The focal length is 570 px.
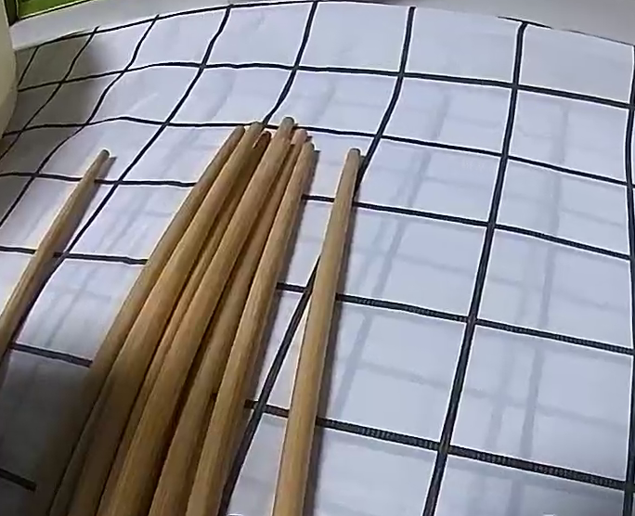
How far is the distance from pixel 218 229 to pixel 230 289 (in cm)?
2.7

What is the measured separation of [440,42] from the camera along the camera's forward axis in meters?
0.224

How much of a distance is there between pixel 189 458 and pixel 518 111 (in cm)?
17.3

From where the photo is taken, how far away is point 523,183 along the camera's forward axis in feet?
0.616

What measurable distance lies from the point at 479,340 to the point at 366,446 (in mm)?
43

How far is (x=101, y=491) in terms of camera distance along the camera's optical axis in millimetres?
127

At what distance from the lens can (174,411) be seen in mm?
140

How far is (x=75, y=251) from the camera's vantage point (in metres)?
0.192

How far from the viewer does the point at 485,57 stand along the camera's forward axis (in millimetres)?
217

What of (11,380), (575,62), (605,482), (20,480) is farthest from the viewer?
(575,62)

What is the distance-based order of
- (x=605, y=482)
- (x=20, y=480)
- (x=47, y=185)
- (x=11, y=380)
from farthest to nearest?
(x=47, y=185) > (x=11, y=380) > (x=20, y=480) > (x=605, y=482)

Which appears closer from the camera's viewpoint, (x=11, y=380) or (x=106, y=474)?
(x=106, y=474)

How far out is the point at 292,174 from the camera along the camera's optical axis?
0.653 ft

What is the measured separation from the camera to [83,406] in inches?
5.69

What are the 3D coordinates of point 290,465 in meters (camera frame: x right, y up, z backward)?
(-0.007, -0.047, -0.125)

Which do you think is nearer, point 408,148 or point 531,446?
point 531,446

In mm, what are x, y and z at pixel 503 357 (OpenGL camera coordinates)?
(48, -25, -141)

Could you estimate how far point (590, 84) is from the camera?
201 millimetres

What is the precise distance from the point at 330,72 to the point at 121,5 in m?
0.250

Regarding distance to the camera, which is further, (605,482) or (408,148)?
(408,148)

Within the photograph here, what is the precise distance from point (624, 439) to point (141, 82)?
253 mm

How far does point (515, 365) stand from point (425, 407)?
1.06 inches

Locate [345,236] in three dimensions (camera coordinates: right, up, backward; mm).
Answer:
(9, 7, -177)
